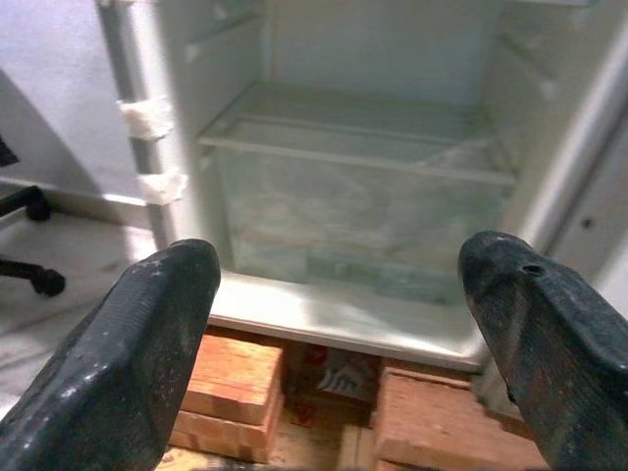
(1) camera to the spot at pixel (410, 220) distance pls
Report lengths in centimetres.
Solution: 51.4 centimetres
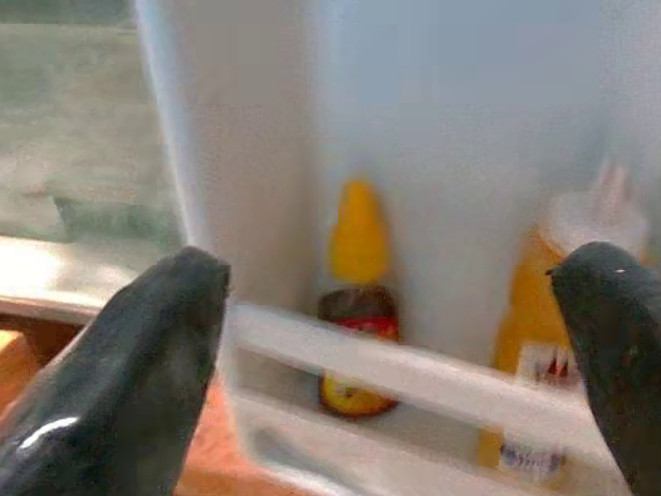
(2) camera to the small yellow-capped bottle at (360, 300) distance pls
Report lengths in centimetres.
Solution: 27.4 centimetres
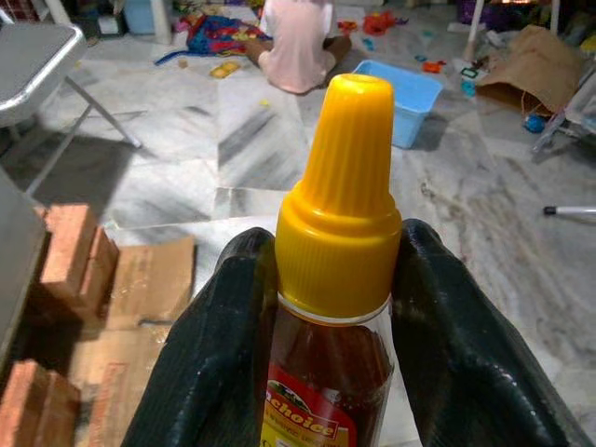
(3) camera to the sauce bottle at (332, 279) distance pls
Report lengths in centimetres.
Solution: 7.4 centimetres
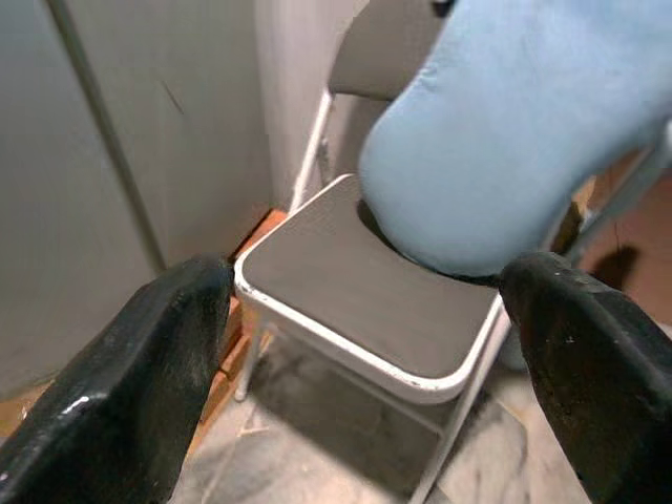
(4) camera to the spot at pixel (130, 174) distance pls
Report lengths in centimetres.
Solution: 62.4 centimetres
